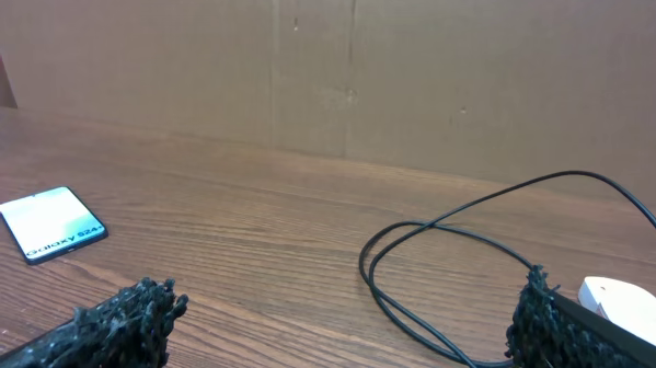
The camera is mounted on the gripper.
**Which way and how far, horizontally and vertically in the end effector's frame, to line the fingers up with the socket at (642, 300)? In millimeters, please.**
Right 274 millimeters; down 176 millimeters

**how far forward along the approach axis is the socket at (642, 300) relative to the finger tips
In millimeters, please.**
178 millimeters

